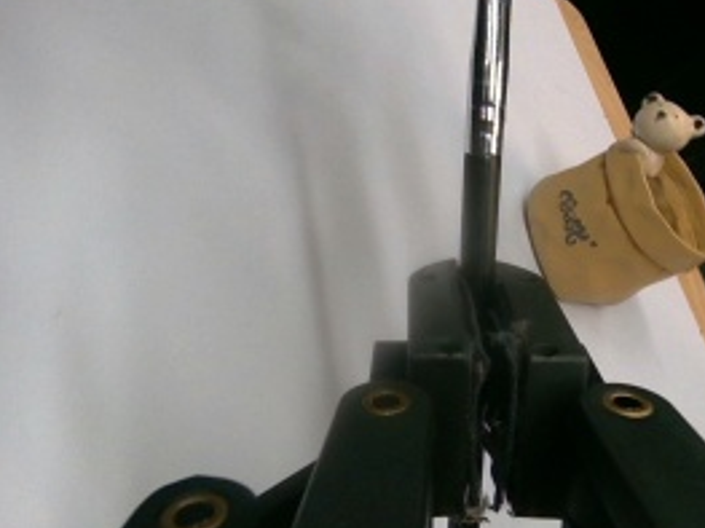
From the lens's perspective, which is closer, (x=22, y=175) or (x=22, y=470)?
(x=22, y=470)

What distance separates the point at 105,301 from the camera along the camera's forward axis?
19.0 centimetres

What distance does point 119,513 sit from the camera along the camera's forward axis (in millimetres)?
164

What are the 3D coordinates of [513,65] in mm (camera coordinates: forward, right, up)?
(424, 119, 146)

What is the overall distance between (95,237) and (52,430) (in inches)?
2.47

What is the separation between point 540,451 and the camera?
0.075m

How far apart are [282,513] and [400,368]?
0.095 feet

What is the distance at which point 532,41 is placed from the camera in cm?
46.2

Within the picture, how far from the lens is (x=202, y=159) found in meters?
0.235

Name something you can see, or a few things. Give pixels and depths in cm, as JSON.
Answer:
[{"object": "thin dark pen", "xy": [483, 127], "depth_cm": 9.5}]

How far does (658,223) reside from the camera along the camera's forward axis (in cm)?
26.6

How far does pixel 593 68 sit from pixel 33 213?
54.2 centimetres

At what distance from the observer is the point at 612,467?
59 mm

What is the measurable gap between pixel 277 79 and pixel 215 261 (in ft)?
0.348

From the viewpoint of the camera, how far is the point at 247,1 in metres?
0.293

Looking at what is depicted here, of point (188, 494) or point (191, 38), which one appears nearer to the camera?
point (188, 494)

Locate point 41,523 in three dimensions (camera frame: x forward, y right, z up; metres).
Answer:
(0.155, -0.079, -0.067)

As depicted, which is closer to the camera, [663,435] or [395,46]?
[663,435]
